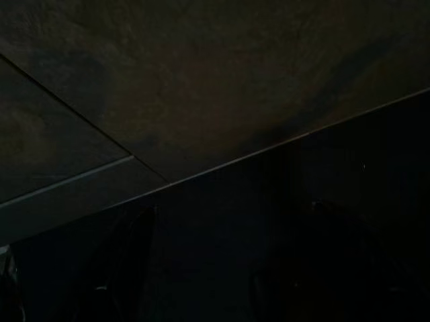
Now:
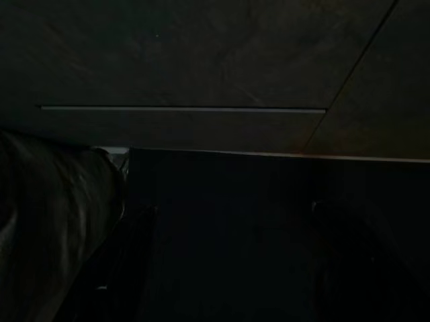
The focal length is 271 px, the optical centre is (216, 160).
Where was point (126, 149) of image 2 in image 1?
[6, 247]
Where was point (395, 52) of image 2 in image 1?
[116, 105]
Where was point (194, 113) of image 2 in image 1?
[15, 204]
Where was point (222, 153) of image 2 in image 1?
[105, 211]
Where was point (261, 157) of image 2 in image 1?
[143, 199]
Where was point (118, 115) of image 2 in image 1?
out of view
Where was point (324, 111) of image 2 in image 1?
[134, 157]
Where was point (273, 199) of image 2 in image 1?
[170, 235]
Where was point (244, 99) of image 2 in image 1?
[42, 179]
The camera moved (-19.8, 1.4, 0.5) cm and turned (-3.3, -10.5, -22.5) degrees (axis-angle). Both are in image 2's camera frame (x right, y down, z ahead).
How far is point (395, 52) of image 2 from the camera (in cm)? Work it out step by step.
Same point in image 1: (116, 105)
Lens distortion: small
With the camera's turn undone = (116, 105) rotated by (3.3, 10.5, 22.5) degrees = (197, 67)
Shift in x = 197 − 395 = -198 px
Pixels from centre = 197 − 216 = -19 px
Depth = (focal length × move right − pixels from centre × move ahead) ÷ shift = (271 × (-19.8) − (-19) × 0.5) ÷ (-198) = (-5365.8 − (-9.5)) ÷ (-198) = -5356.3 ÷ (-198) = 27.1 cm
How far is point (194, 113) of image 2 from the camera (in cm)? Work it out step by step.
Same point in image 1: (15, 204)
Lens distortion: small
With the camera's turn undone = (15, 204) rotated by (3.3, 10.5, 22.5) degrees = (84, 122)
Shift in x = 84 − 194 = -110 px
Pixels from centre = 84 − 216 = -132 px
Depth = (focal length × move right − pixels from centre × move ahead) ÷ shift = (271 × (-19.8) − (-132) × 0.5) ÷ (-110) = (-5365.8 − (-66)) ÷ (-110) = -5299.8 ÷ (-110) = 48.2 cm
